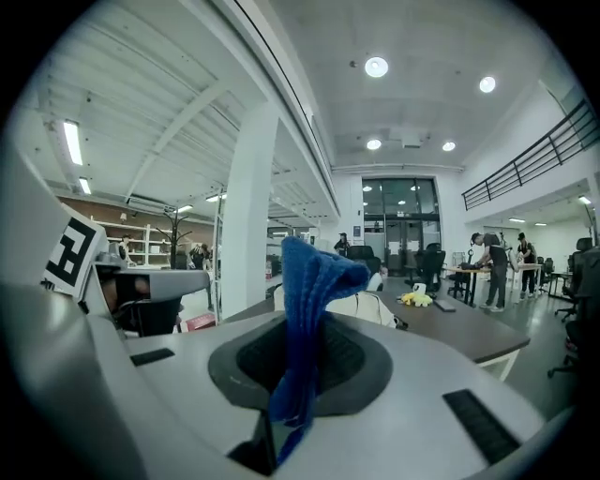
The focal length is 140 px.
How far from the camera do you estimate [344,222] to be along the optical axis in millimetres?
6031

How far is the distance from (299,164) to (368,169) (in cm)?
503.1

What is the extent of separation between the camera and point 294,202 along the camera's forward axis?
4450 mm

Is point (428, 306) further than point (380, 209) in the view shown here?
No

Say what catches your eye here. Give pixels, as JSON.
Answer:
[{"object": "cloth", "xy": [305, 329]}]

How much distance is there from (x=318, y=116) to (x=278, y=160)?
2.621 m

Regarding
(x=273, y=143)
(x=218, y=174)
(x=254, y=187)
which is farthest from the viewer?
(x=218, y=174)

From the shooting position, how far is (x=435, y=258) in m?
1.776

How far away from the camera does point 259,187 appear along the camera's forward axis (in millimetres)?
931

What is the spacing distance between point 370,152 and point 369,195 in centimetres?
197.9

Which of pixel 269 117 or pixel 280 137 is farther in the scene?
pixel 280 137

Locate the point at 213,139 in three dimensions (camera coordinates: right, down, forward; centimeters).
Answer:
(-131.7, -149.6, 157.5)

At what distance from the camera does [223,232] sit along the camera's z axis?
2.981 ft

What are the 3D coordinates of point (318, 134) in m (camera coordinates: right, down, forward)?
(0.469, -3.510, 3.944)

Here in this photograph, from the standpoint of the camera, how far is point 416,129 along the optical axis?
11.514ft

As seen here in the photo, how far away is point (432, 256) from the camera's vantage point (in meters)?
1.798

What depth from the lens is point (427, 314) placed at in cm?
51.8

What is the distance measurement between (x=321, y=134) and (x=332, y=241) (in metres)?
4.220
